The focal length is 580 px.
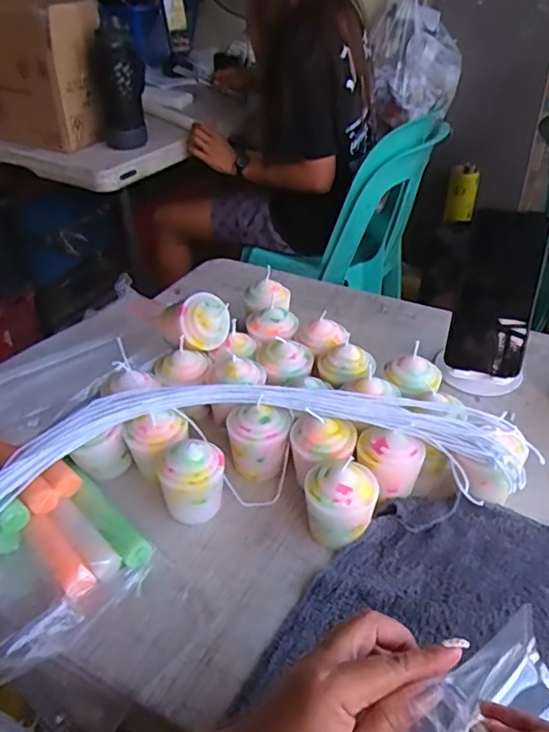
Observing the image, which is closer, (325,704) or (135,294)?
(325,704)

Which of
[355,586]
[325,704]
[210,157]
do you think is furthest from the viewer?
[210,157]

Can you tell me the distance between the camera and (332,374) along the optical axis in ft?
1.888

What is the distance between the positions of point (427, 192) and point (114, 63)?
1.267 meters

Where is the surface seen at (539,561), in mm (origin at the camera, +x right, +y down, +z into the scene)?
(212, 157, 463)

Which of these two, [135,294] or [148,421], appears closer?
[148,421]

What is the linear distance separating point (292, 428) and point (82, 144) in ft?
3.650

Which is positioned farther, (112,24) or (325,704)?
(112,24)

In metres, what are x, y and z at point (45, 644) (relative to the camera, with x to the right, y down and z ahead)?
(-0.160, 0.194, 0.404)

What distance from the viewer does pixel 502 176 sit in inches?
79.19

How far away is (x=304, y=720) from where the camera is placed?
289 mm

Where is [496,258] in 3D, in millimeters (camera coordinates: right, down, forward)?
(221, -107, 575)

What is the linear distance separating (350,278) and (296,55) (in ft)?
1.817

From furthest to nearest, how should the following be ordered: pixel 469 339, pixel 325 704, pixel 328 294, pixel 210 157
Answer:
pixel 210 157 → pixel 328 294 → pixel 469 339 → pixel 325 704

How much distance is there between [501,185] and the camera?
79.61 inches

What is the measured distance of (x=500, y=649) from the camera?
401 millimetres

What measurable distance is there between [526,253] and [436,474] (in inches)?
9.30

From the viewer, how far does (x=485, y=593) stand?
440mm

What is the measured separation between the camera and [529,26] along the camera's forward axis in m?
1.756

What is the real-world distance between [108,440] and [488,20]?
1.883 meters

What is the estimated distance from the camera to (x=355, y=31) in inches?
51.80

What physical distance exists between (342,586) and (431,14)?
1.926m

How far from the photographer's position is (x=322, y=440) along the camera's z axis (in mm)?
500
